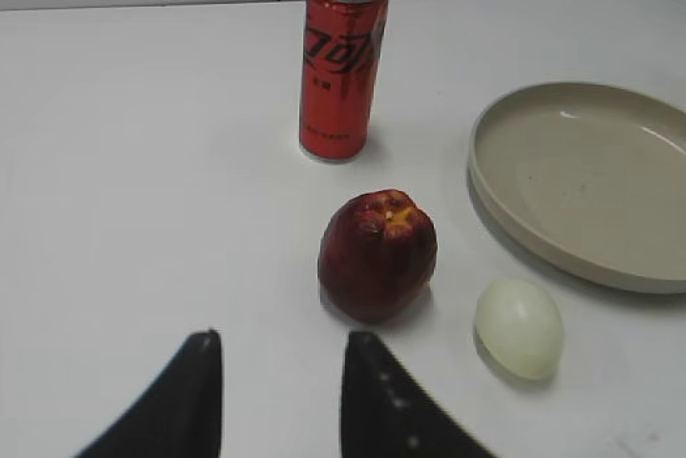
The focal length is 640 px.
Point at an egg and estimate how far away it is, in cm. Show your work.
Position in the image: (518, 327)
Edge pixels: (502, 365), (540, 287)
Size in pixels = √((540 - 502)² + (365 - 287)²) = 87 px
Physical size ≈ 4.6 cm
Distance from the camera = focal length · physical size / size in pixels = 640 · 4.6 / 87 = 33.8 cm
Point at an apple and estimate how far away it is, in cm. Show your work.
Position in the image: (378, 254)
Edge pixels: (330, 301), (422, 210)
Size in pixels = √((422 - 330)² + (301 - 210)²) = 129 px
Physical size ≈ 7.4 cm
Distance from the camera = focal length · physical size / size in pixels = 640 · 7.4 / 129 = 36.7 cm
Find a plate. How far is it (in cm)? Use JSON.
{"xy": [502, 195], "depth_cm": 44.2}
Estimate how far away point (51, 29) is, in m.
0.618
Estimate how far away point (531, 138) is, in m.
0.484
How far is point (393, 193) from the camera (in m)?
0.354
